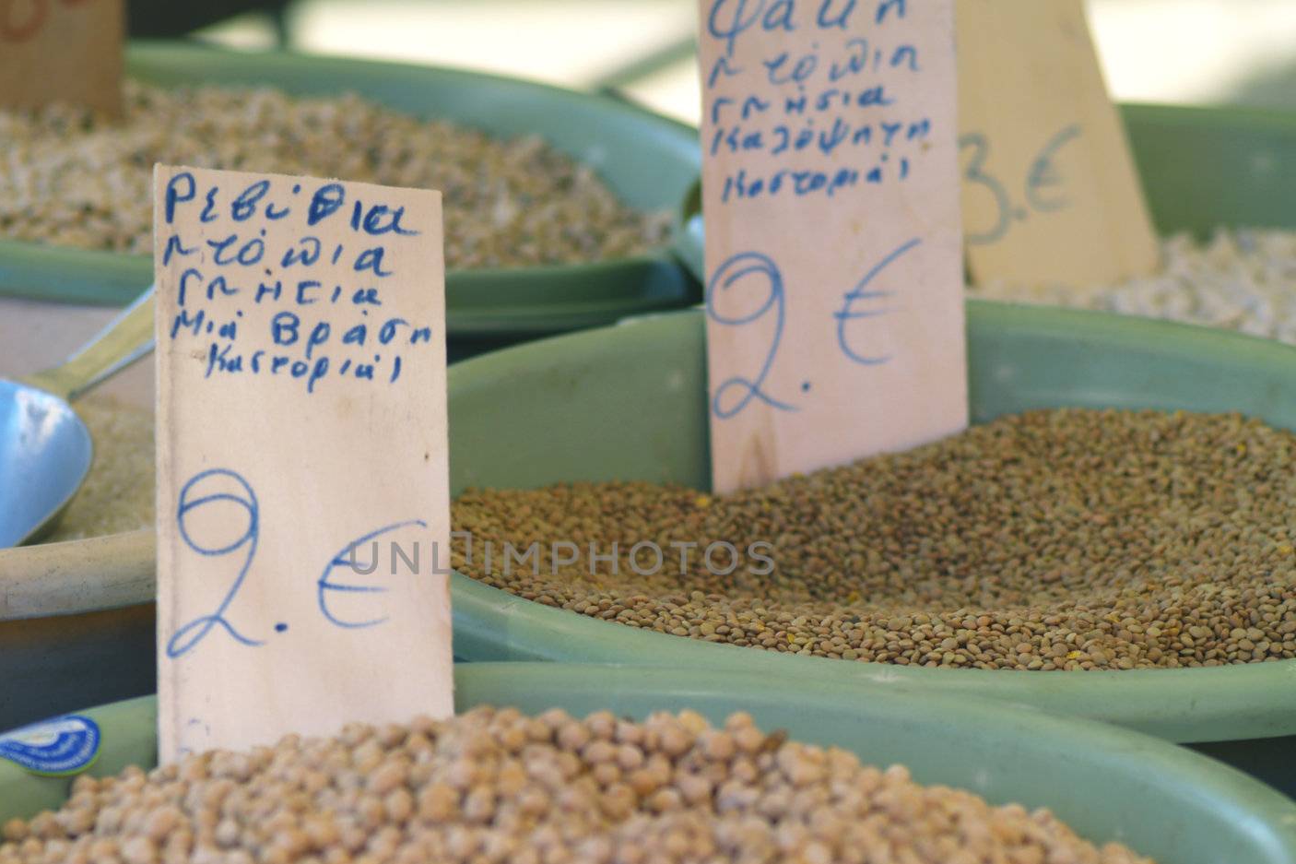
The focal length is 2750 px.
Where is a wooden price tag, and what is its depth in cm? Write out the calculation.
Pixel: (297, 457)
Opposite edges: (297, 179), (300, 732)
Span in the image = sqrt((300 - 297)^2 + (732 - 179)^2) = 553 px
True span ≈ 17.5 cm
Depth = focal length * true span / span in the image = 2750 * 17.5 / 553 = 87.0 cm
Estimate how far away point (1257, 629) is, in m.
0.94
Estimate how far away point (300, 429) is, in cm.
87.3
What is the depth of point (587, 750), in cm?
81.9
